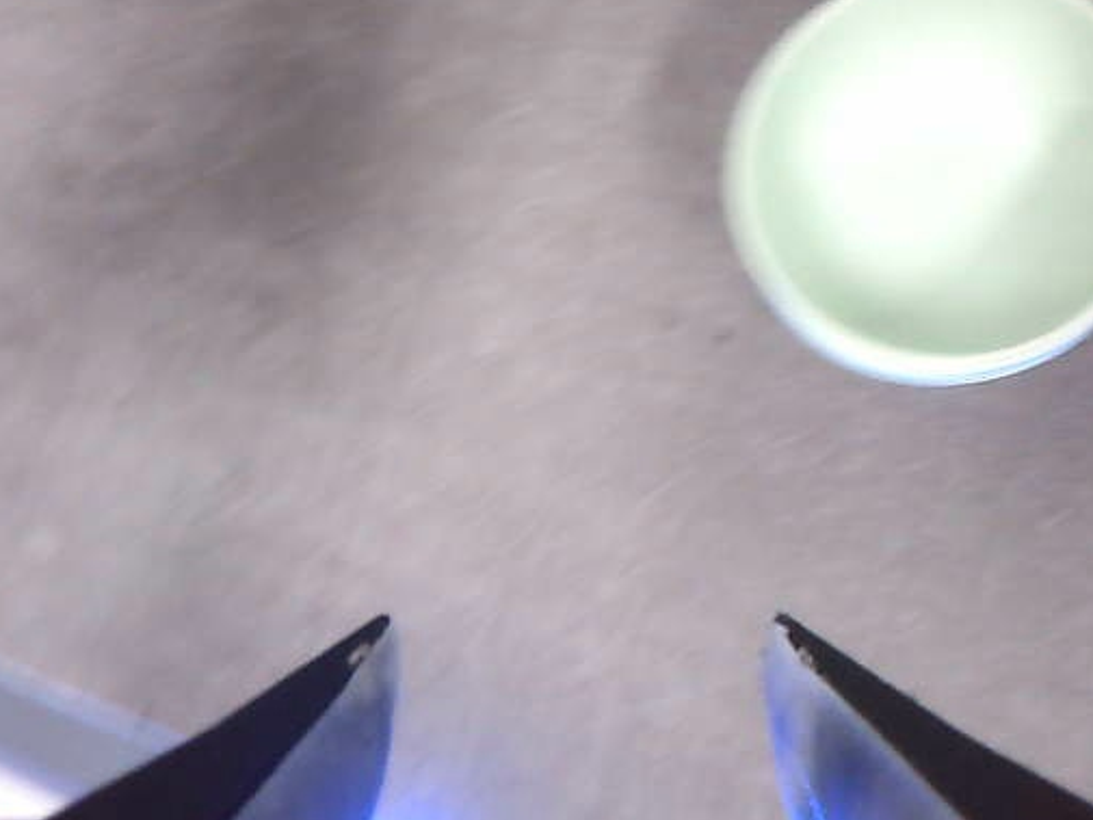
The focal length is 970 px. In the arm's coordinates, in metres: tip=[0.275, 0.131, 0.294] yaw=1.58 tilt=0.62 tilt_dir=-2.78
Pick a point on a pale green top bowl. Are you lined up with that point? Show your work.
Pale green top bowl: pixel (959, 148)
Going straight down, the gripper lands at: (740, 656)
Offset right in the image ≈ 0.090 m
Offset up in the image ≈ 0.193 m
Image right, in the arm's axes = (cos(yaw), sin(yaw)) = (cos(1.58), sin(1.58)) = (-0.009, 1.000)
Image up, in the arm's axes = (-sin(yaw), cos(yaw)) = (-1.000, -0.009)
Move = offset right · image right + offset up · image up = 0.090 · (-0.009, 1.000) + 0.193 · (-1.000, -0.009) = (-0.194, 0.088) m
Goal = tip + move = (0.275, 0.131) + (-0.194, 0.088) = (0.081, 0.219) m
Distance to move = √((-0.194)² + 0.088²) = 0.213 m
Lined up (within 0.02 m)? 0.213 ≥ 0.02, so no
